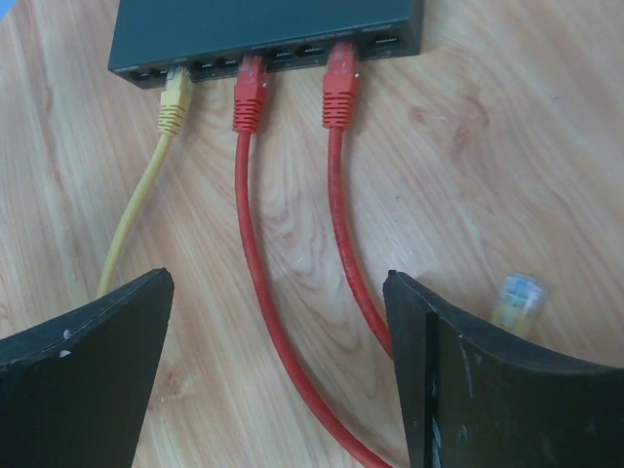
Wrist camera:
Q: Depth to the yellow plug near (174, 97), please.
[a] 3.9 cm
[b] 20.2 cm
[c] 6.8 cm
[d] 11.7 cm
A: b
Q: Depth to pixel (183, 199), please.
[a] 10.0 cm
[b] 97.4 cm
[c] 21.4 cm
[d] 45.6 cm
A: c
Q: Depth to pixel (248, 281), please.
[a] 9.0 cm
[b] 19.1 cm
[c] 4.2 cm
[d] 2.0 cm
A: b
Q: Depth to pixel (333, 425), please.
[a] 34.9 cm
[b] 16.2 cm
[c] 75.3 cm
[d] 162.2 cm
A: b
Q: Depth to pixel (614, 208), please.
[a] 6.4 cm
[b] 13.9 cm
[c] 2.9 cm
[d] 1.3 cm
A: b
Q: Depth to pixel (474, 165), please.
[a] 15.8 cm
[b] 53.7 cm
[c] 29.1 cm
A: a
